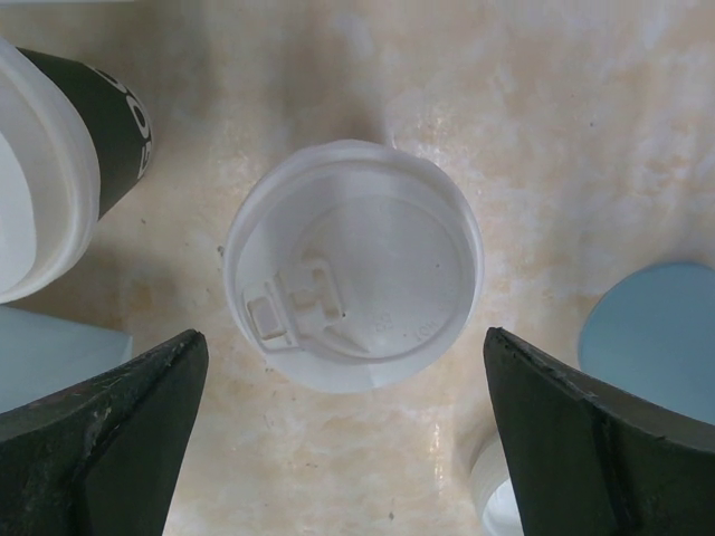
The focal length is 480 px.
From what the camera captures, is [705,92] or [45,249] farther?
[705,92]

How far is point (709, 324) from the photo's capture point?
238 mm

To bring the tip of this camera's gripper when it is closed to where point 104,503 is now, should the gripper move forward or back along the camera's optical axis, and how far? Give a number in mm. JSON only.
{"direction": "back", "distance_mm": 62}

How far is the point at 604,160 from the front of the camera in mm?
267

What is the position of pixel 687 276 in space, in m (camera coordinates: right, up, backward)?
(0.193, -0.005, -0.279)

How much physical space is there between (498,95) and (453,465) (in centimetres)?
24.9

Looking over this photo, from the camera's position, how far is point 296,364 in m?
0.169

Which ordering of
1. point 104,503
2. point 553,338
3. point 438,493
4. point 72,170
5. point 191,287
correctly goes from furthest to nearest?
point 438,493 → point 553,338 → point 191,287 → point 72,170 → point 104,503

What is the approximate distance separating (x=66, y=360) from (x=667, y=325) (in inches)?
12.02

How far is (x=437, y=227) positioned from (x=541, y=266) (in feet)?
0.536

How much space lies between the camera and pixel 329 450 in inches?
13.05

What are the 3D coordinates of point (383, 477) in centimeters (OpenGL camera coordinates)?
(1.9, -15.0, -34.4)

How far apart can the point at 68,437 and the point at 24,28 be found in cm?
23.4

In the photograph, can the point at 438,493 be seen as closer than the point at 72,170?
No

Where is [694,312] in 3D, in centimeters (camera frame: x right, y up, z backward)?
(17.6, -2.3, -24.9)

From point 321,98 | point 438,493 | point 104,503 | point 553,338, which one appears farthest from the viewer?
point 438,493

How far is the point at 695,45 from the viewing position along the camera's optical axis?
24.7cm

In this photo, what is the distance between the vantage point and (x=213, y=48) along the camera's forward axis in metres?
0.235

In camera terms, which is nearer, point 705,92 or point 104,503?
point 104,503

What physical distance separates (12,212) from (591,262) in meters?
0.285

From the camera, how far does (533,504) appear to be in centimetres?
10.9

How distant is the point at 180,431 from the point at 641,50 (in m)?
0.275

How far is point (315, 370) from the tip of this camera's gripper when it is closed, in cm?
2.7

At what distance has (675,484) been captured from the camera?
62 mm

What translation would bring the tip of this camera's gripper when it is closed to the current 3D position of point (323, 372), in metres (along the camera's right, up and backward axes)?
(-0.008, -0.015, -0.021)

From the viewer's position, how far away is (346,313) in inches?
6.32

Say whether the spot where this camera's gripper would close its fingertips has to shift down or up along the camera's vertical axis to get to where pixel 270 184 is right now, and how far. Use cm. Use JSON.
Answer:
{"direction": "up", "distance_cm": 4.7}
